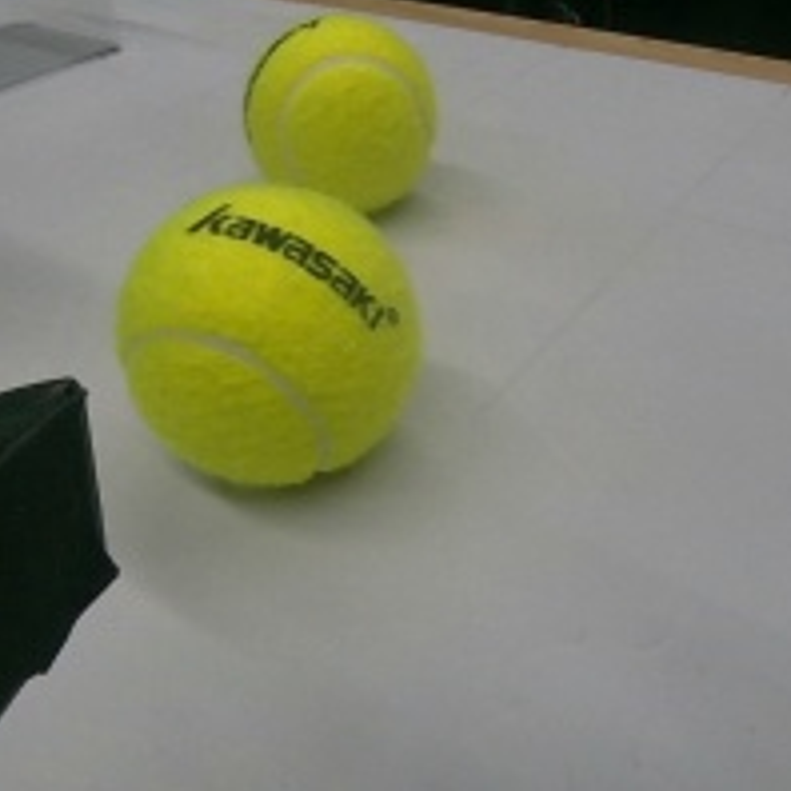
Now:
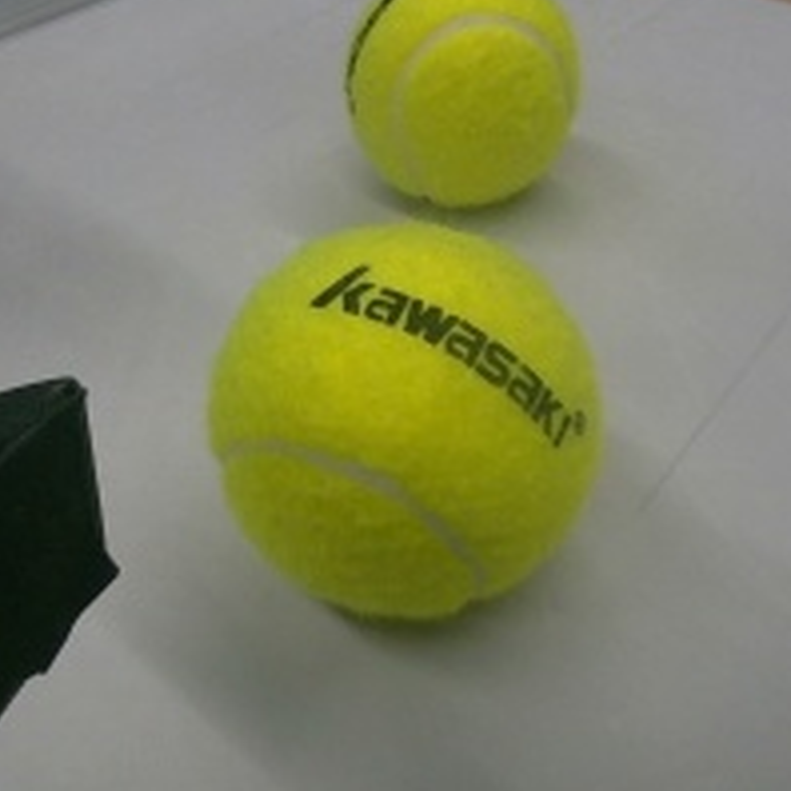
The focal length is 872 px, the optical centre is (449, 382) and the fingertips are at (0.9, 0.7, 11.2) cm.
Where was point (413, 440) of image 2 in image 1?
[259, 317]
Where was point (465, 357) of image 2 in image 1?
[298, 260]
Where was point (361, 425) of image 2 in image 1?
[221, 307]
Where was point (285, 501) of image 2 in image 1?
[169, 373]
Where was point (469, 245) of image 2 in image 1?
[308, 193]
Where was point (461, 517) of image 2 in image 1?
[298, 376]
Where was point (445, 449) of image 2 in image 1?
[284, 323]
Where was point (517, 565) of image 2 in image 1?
[349, 425]
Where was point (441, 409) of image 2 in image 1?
[280, 295]
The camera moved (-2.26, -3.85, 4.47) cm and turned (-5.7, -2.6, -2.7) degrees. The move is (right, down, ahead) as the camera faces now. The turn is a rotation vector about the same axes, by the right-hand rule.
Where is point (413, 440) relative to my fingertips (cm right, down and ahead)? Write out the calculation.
Match in image 1: (259, 317)
Lens distortion: small
Corrected for the turn = (259, 317) rotated by (5.7, 2.6, 2.7) degrees = (303, 222)
Parallax in y = 222 − 440 = -218 px
Pixels from centre = 222 − 382 = -160 px
Depth = (focal length × move down − pixels from centre × move ahead) ÷ parallax = (872 × (-3.85) − (-160) × 4.47) ÷ (-218) = (-3357.2 − (-715.2)) ÷ (-218) = -2642 ÷ (-218) = 12.1 cm
Right of the camera = (x − centre x) × depth ÷ focal length = (413 − 449) × 12.1 ÷ 872 = -0.5 cm
Down from the camera = (y − centre y) × depth ÷ focal length = (440 − 382) × 12.1 ÷ 872 = 0.8 cm
From the fingertips = (right, down, depth) − fingertips = (-0.5, 0.8, 12.1) − (0.9, 0.7, 11.2) = (-1.4, 0.1, 0.9) cm
Between the fingers? maybe
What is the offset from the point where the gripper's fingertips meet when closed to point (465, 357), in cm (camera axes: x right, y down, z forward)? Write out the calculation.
Match in image 1: (298, 260)
Lens distortion: small
Corrected for the turn = (298, 260) rotated by (5.7, 2.6, 2.7) degrees = (344, 165)
Parallax in y = 165 − 357 = -192 px
Pixels from centre = 165 − 382 = -217 px
Depth = (focal length × move down − pixels from centre × move ahead) ÷ parallax = (872 × (-3.85) − (-217) × 4.47) ÷ (-192) = (-3357.2 − (-969.99)) ÷ (-192) = -2387.21 ÷ (-192) = 12.4 cm
Right of the camera = (x − centre x) × depth ÷ focal length = (465 − 449) × 12.4 ÷ 872 = 0.2 cm
Down from the camera = (y − centre y) × depth ÷ focal length = (357 − 382) × 12.4 ÷ 872 = -0.4 cm
From the fingertips = (right, down, depth) − fingertips = (0.2, -0.4, 12.4) − (0.9, 0.7, 11.2) = (-0.7, -1.1, 1.2) cm
Between the fingers? maybe
